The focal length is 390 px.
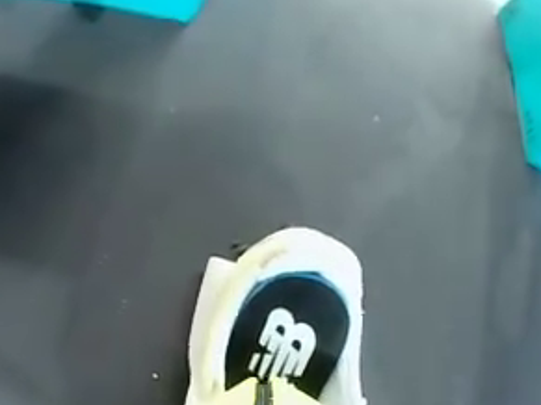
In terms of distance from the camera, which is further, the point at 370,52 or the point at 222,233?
the point at 370,52

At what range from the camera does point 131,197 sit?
27.9 centimetres

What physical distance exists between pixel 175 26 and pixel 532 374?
0.51 metres

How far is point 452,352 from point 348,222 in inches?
5.93

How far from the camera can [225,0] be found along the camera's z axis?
370 mm

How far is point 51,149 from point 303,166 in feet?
0.68

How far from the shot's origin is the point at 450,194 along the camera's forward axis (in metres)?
0.35

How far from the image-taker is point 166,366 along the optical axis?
0.24 meters

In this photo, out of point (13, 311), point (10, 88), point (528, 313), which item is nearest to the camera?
point (13, 311)

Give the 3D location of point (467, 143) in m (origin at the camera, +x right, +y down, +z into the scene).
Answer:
(0.213, -0.067, 0.384)

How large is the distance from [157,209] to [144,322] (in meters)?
0.08

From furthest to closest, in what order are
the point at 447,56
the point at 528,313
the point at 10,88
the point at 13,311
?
the point at 447,56
the point at 528,313
the point at 10,88
the point at 13,311

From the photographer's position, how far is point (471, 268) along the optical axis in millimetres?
333

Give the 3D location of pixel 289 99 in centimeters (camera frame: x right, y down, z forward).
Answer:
(1.7, -9.3, 34.3)

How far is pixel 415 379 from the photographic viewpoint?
0.28m

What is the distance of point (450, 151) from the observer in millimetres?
373

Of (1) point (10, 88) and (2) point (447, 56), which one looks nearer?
(1) point (10, 88)

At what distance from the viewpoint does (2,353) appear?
217 mm

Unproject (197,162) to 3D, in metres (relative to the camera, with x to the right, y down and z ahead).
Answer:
(-0.056, -0.032, 0.302)

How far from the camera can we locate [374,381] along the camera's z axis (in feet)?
0.91

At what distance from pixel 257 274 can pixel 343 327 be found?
0.168 ft

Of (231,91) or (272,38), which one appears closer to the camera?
(231,91)

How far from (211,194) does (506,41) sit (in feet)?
1.66
